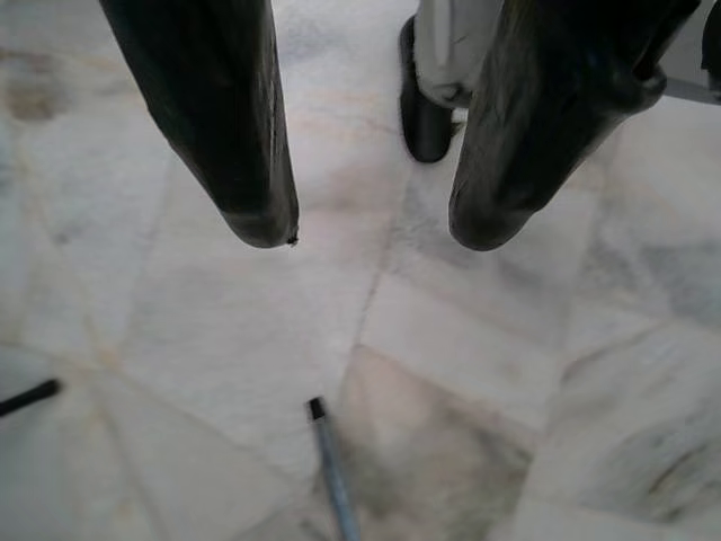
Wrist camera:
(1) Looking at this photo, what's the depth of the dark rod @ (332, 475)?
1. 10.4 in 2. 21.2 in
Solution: 2. 21.2 in
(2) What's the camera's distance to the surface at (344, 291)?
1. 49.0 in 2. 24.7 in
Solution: 2. 24.7 in
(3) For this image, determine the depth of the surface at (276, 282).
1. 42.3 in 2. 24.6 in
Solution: 2. 24.6 in
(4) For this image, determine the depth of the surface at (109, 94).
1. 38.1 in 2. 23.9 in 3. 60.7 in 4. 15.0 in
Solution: 2. 23.9 in
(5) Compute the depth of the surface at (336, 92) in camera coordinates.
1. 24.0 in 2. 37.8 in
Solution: 1. 24.0 in
